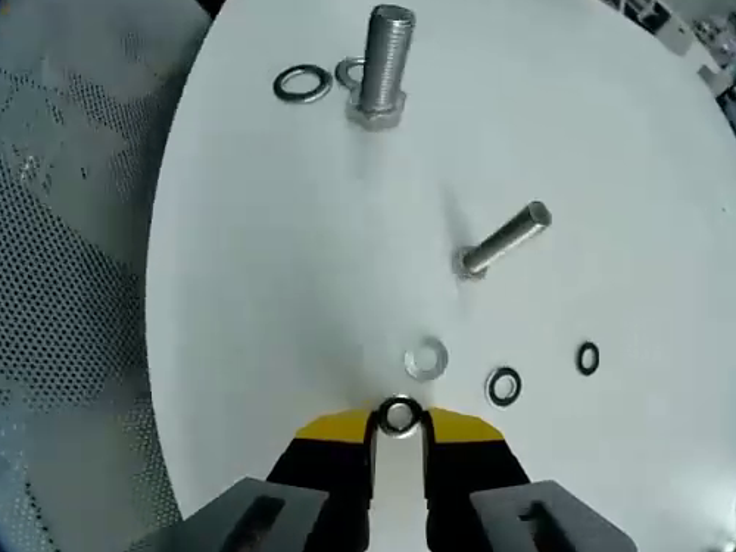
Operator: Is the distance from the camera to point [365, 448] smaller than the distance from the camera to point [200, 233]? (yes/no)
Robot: yes
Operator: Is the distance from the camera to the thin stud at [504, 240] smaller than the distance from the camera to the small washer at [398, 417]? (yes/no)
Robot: yes
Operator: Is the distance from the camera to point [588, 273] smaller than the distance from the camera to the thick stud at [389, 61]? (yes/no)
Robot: no
